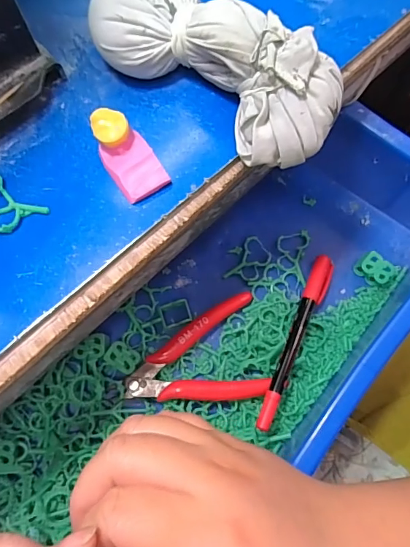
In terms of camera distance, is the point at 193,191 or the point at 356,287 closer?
the point at 193,191

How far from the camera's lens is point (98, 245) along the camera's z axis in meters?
0.208

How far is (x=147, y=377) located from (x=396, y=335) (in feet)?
0.556

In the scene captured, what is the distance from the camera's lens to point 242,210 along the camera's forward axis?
0.358 metres

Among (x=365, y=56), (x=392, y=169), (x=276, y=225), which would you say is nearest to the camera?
(x=365, y=56)

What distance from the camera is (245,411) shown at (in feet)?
1.034

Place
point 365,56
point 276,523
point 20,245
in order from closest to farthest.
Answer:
point 276,523, point 20,245, point 365,56

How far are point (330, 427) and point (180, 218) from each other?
0.489 ft

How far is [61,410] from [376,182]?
0.948 feet

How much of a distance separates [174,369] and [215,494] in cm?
17.3

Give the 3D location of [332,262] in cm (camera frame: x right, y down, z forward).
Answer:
(10.2, -0.9, 34.5)

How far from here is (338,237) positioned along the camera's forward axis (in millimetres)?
352

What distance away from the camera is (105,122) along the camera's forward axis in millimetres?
209

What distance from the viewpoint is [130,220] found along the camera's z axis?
0.212 metres

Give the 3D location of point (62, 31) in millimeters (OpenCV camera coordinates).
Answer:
(-86, -147, 253)

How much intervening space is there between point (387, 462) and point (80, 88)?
33.2 centimetres

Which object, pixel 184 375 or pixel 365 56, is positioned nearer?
pixel 365 56

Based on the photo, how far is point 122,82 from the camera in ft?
0.782

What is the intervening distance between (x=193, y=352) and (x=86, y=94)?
193 mm

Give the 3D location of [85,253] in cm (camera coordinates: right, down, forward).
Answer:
(-5.8, -1.0, 20.7)

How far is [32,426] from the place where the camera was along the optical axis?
0.982ft

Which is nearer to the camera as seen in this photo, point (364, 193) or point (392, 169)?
point (392, 169)

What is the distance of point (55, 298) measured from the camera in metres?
0.201
